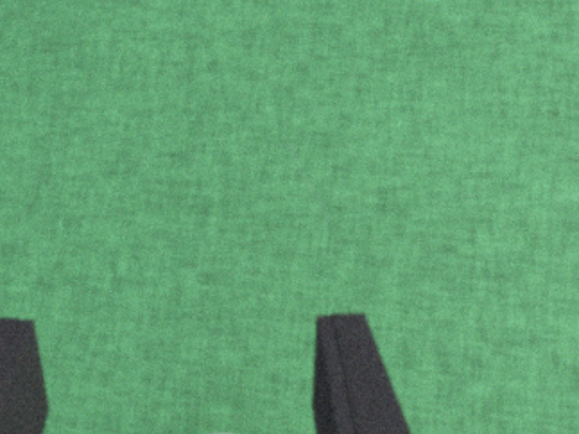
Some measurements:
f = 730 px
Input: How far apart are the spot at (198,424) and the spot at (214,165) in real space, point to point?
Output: The actual distance between the spot at (198,424) and the spot at (214,165) is close to 4.6 inches.
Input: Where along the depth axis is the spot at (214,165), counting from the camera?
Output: The spot at (214,165) sits 13.5 inches from the camera.
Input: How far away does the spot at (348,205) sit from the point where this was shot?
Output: The spot at (348,205) has a depth from the camera of 13.0 inches.
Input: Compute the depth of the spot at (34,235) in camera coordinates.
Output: The depth at the spot at (34,235) is 13.9 inches.
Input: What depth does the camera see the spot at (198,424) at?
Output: The spot at (198,424) appears at a camera distance of 12.6 inches.
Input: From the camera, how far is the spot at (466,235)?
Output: The spot at (466,235) lies at roughly 12.5 inches from the camera.
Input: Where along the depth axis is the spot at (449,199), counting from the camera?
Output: From the lens, the spot at (449,199) is about 12.7 inches away.
